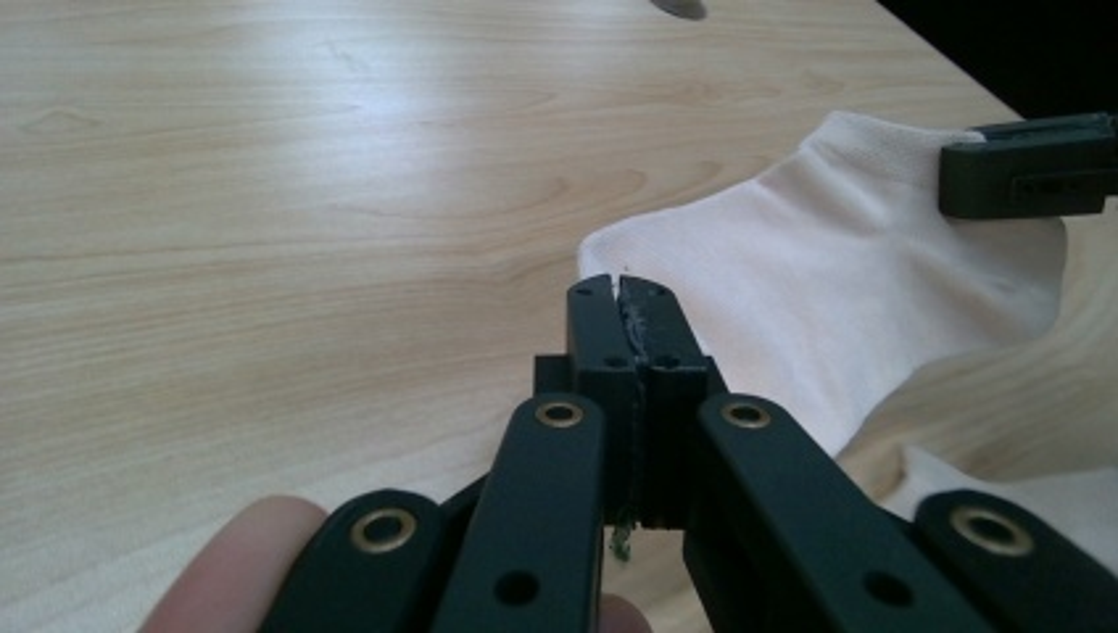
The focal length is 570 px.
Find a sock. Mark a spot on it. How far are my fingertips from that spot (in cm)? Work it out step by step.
Where the fingertips would meet: at (608, 354), depth ≈ 11.4 cm
Sock: at (818, 265), depth ≈ 17.7 cm
Ahead = object depth - fingertip depth = 17.7 - 11.4 = 6.3 cm
Right of the fingertips ≈ 7.1 cm
Down from the fingertips ≈ -2.4 cm
Distance = √(ahead² + right² + down²) = √(6.3² + 7.1² + (-2.4)²) = 9.8 cm
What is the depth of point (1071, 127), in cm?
16.8
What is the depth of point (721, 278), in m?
0.163
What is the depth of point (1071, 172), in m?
0.162
